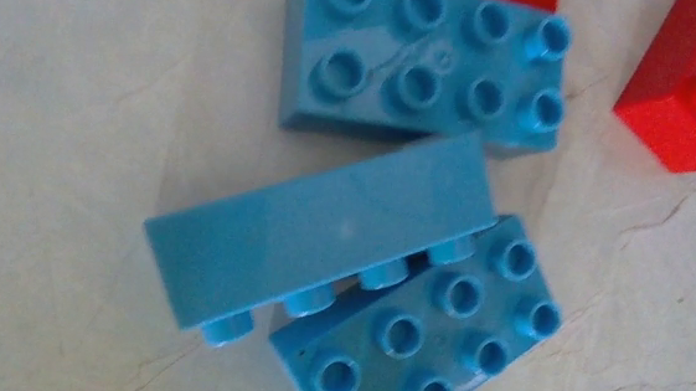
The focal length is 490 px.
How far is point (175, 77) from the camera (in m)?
0.105
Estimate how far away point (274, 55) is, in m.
0.111
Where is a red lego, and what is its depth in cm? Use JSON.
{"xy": [685, 99], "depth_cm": 12.7}
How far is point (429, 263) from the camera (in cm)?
10.6
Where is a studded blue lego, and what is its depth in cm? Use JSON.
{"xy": [242, 252], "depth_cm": 8.1}
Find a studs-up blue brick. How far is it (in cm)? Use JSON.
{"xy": [382, 363], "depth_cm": 10.3}
